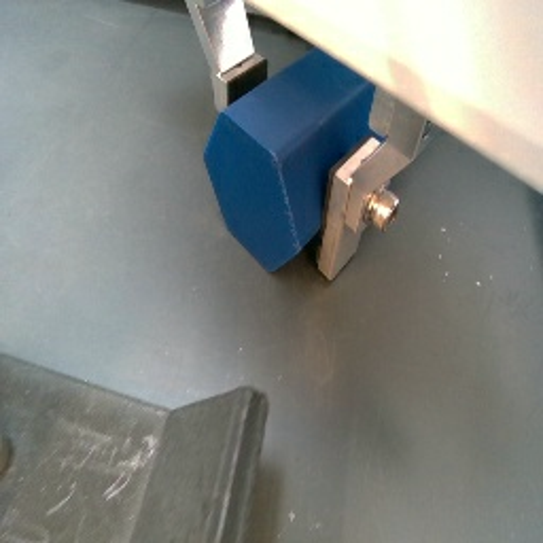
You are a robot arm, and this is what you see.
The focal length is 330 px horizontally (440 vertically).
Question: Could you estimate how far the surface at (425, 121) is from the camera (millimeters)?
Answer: 92 millimeters.

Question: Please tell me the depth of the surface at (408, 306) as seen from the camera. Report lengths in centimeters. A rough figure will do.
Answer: 13 centimeters.

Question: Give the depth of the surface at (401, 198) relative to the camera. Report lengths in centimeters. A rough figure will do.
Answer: 16 centimeters.

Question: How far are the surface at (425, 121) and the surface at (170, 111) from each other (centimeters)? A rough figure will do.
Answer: 14 centimeters.

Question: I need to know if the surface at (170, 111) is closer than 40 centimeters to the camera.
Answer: Yes.

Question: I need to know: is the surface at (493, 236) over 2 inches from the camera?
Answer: Yes.

